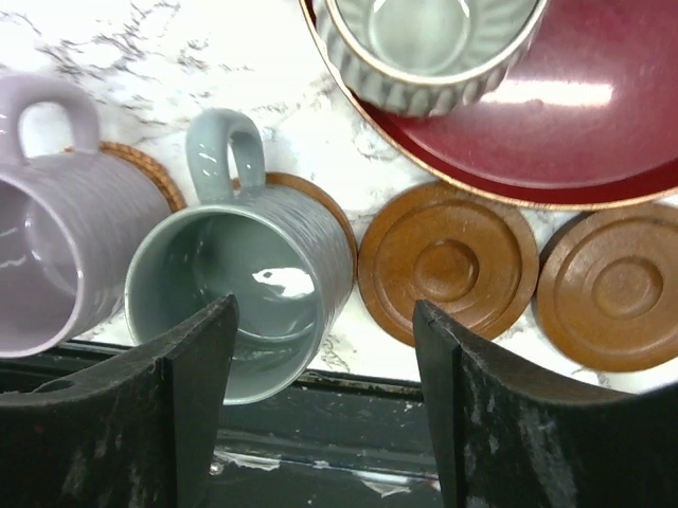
**How far is the red tray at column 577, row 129 from where the fingertips are? Give it in cm. Just the number.**
18.8

**what sideways move puts the gripper in line with the pale grey cup at column 78, row 211? Give it in cm.**
left: 11.5

**distance from camera to the pale grey cup at column 78, row 211? Give it in cm. Just the number.**
18.8

